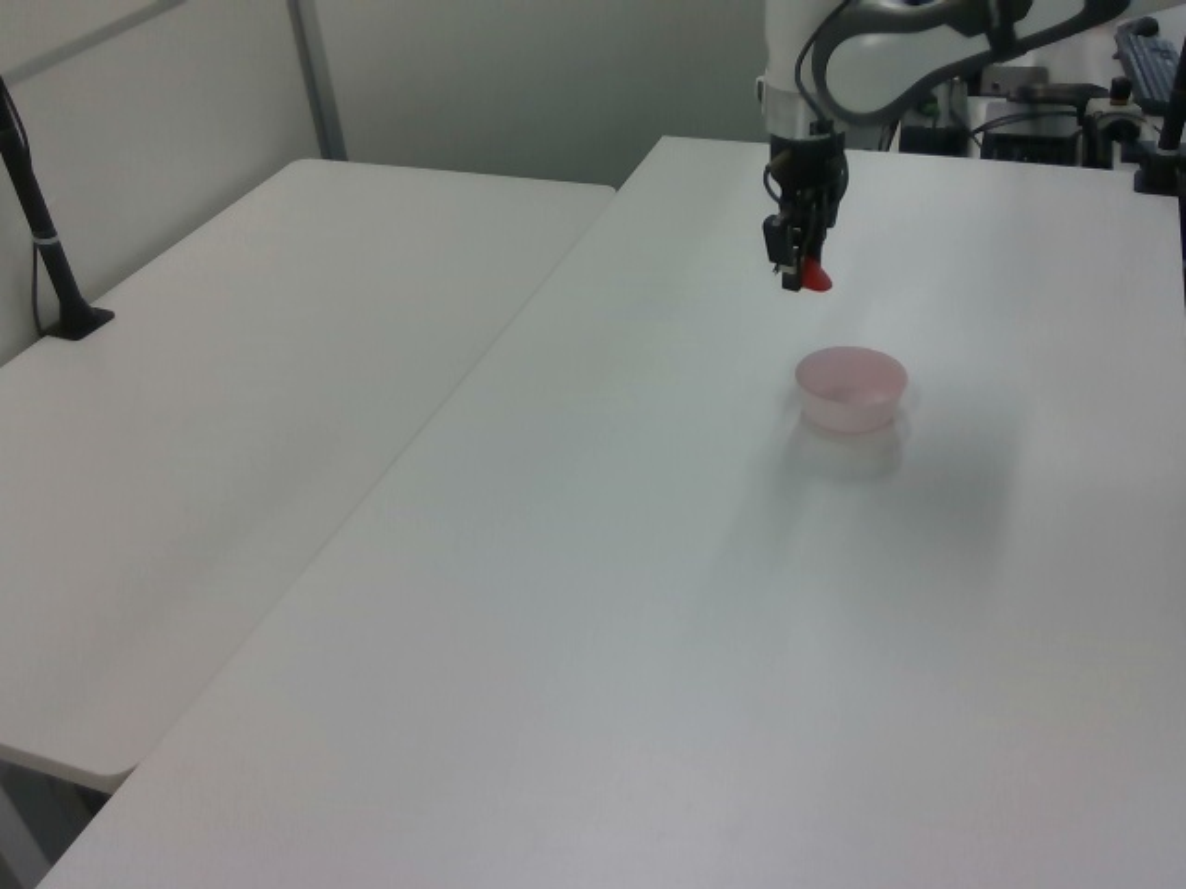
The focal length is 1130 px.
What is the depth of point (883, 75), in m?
0.95
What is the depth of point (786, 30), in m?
1.05
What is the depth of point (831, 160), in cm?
113.6
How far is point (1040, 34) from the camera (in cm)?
89.9
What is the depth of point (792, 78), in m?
1.08
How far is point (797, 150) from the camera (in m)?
1.13
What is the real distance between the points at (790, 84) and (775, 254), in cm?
18.3
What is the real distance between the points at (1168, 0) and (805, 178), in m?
0.36
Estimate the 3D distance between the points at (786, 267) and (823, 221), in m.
0.06
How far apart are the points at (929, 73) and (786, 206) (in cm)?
24.7
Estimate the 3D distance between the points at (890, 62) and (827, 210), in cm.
27.6
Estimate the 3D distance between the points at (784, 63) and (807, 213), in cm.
16.4
